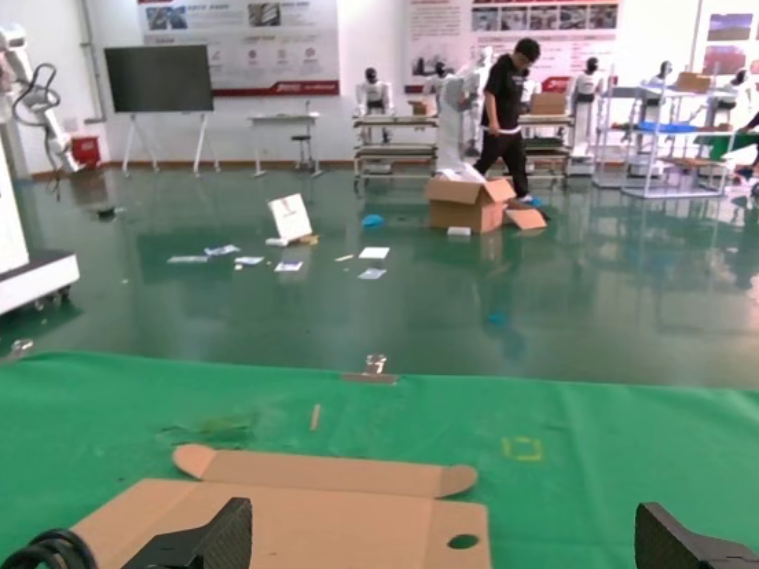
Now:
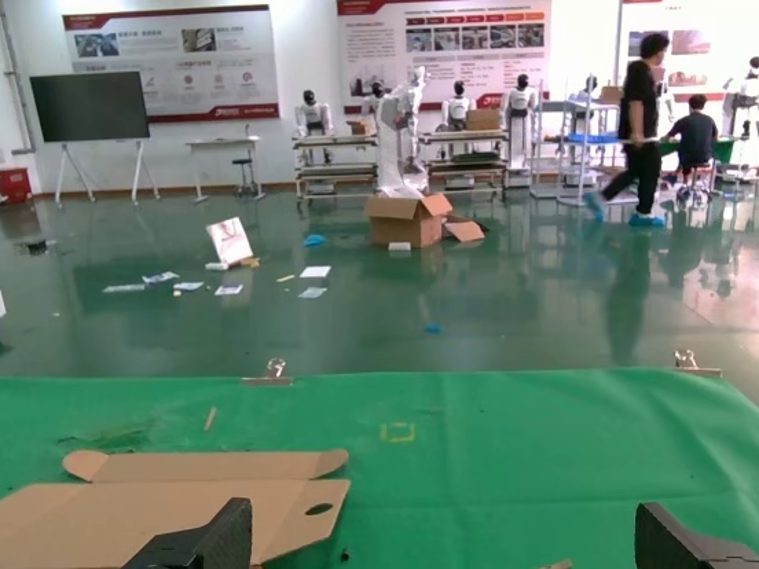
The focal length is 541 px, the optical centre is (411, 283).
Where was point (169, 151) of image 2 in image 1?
[231, 125]
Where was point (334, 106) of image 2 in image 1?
[396, 85]
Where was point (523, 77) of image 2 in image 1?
[592, 61]
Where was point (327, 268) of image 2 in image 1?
[386, 250]
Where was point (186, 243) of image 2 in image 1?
[244, 217]
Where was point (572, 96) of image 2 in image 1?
[644, 82]
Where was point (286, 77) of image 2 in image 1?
[349, 54]
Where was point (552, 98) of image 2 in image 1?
[620, 83]
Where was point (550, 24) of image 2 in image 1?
[624, 4]
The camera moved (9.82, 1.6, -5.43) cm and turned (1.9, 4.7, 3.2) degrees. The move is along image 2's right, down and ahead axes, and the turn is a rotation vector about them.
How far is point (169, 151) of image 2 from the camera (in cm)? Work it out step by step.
Match in image 1: (231, 125)
Lens distortion: small
Without the rotation = (231, 125) rotated by (-1.9, -4.7, -3.2) degrees = (174, 151)
Parallax in x = 174 - 169 = 5 px, too small to triangulate
Depth ~ 717.2 cm
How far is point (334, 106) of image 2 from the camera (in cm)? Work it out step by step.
Match in image 1: (396, 85)
Lens distortion: small
Without the rotation = (396, 85) rotated by (-1.9, -4.7, -3.2) degrees = (341, 106)
Parallax in x = 341 - 334 = 7 px, too small to triangulate
Depth ~ 715.6 cm
